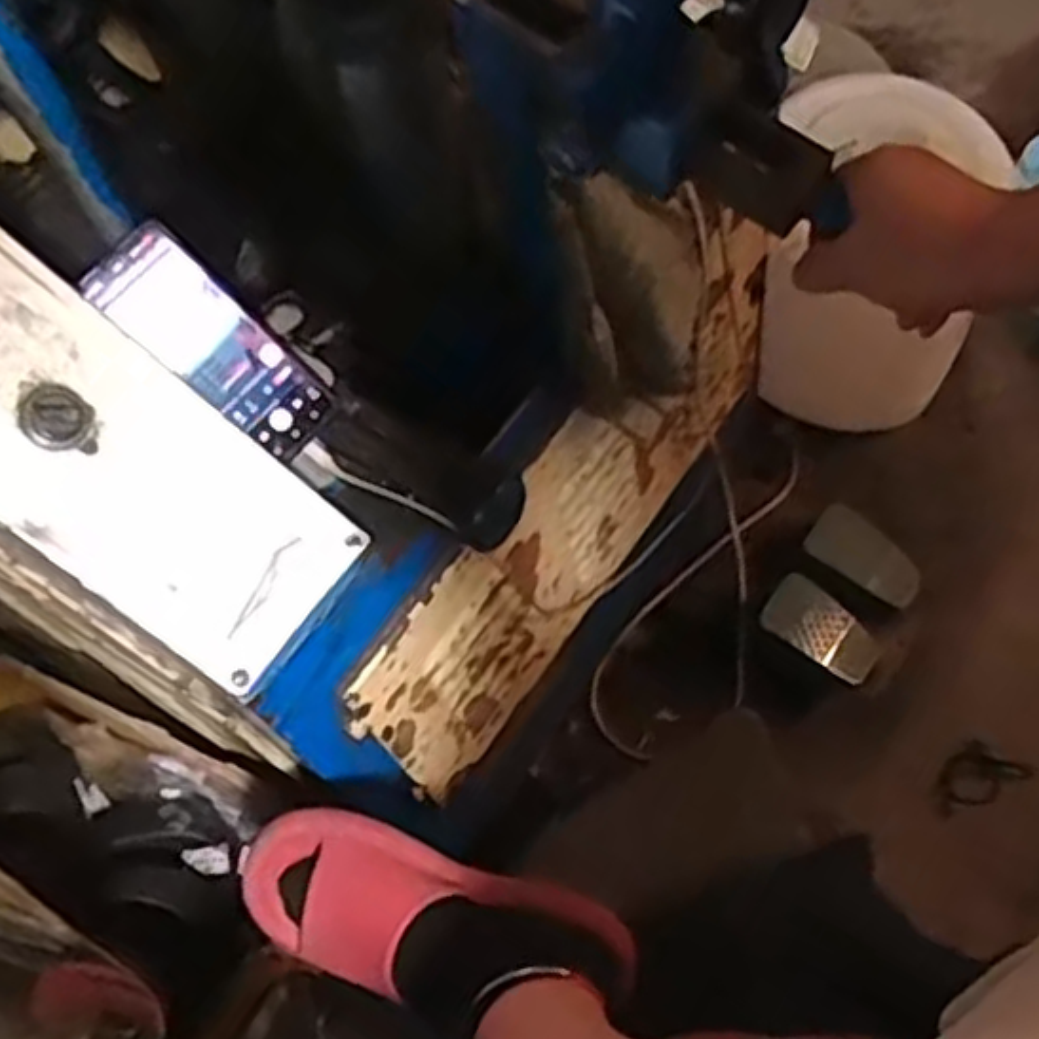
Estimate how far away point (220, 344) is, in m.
0.714
